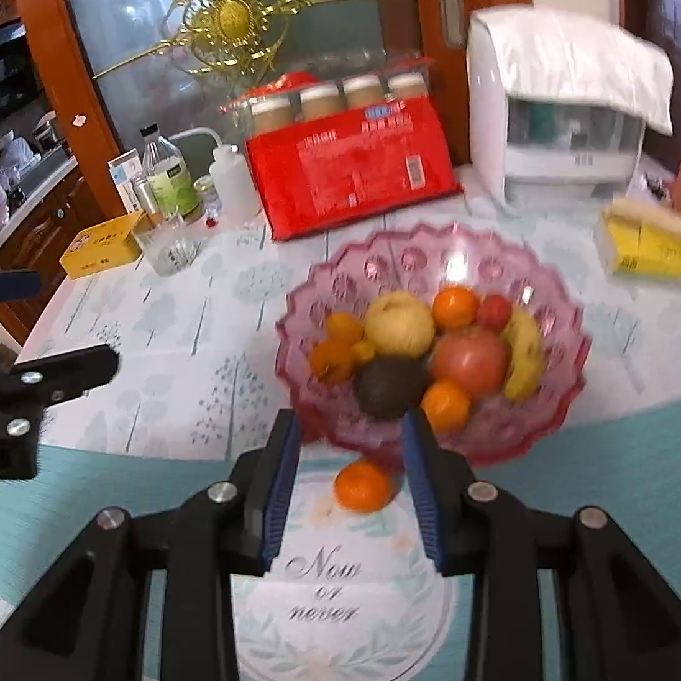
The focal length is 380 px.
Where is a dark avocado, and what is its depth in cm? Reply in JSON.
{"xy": [388, 385], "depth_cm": 28.4}
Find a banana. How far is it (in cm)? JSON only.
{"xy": [522, 334], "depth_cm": 30.6}
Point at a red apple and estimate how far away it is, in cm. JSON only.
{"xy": [471, 357], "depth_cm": 30.2}
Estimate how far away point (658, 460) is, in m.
0.252
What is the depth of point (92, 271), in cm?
59.3
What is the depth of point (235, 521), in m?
0.073
